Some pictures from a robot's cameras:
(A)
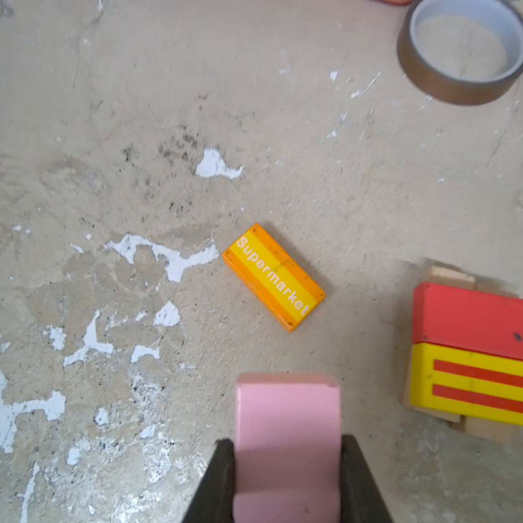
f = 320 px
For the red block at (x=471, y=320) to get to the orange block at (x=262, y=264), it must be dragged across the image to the left.
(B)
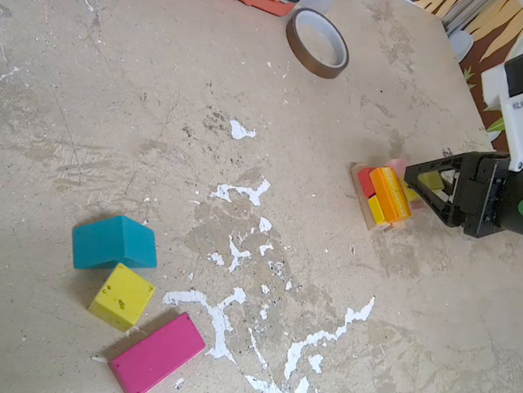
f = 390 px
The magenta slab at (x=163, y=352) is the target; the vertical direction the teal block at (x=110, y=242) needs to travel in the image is down.
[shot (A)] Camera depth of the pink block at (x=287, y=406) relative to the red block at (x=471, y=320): closer.
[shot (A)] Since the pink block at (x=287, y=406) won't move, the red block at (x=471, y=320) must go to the left in the image to meet it.
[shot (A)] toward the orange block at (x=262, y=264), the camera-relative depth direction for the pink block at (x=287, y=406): farther
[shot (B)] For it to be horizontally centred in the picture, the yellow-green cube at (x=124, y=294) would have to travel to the right.
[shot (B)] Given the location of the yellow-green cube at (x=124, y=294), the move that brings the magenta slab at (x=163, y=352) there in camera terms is 2 cm to the left, 4 cm up and 2 cm back.
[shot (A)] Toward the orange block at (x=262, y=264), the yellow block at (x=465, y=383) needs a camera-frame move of 10 cm to the left, 5 cm up and 3 cm forward.
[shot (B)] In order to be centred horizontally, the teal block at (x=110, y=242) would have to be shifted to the right.
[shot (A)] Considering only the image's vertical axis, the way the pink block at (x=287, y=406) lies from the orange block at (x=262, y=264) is down.
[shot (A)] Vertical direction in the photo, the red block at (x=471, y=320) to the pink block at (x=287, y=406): down.
